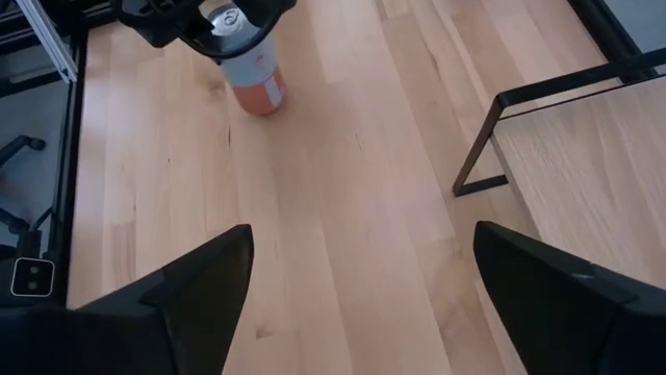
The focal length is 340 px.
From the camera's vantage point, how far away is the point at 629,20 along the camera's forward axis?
411mm

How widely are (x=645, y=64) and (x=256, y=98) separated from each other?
13.96 inches

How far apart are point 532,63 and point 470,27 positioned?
93 mm

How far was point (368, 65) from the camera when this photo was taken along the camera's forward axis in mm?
457

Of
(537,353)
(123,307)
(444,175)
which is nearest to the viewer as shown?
(123,307)

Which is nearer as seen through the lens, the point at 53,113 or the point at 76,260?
the point at 76,260

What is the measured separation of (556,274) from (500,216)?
0.318 metres

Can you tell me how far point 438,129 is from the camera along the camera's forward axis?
0.408 metres

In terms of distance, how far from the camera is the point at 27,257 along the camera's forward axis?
1.278ft

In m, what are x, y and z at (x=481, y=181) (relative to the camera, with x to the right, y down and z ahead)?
(0.166, -0.007, 0.378)

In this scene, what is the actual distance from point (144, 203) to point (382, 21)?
1.347 ft

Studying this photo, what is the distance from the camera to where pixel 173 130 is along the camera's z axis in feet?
1.552

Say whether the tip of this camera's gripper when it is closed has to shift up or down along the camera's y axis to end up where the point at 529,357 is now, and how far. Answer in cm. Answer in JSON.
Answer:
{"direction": "down", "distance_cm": 2.3}

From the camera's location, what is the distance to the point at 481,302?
33.8 centimetres

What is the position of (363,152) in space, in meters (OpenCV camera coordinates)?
(0.038, -0.044, 0.414)

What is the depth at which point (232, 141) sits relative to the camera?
17.73 inches

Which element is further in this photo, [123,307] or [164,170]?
[164,170]

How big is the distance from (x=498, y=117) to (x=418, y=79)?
22.9 cm

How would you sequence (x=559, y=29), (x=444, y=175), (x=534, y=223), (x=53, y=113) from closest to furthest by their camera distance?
1. (x=534, y=223)
2. (x=444, y=175)
3. (x=559, y=29)
4. (x=53, y=113)

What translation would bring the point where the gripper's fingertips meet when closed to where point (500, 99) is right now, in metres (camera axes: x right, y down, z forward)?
(0.098, -0.076, 0.108)

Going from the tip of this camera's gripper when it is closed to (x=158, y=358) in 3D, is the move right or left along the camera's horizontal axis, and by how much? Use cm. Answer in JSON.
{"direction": "left", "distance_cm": 4.1}

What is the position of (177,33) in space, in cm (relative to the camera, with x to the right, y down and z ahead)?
(-12.5, -12.4, 26.9)

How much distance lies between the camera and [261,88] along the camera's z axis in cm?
39.8

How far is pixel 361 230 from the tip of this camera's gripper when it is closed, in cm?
27.5

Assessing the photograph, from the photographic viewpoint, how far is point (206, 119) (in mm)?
470

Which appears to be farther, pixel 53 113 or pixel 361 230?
pixel 53 113

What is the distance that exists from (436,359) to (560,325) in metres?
0.294
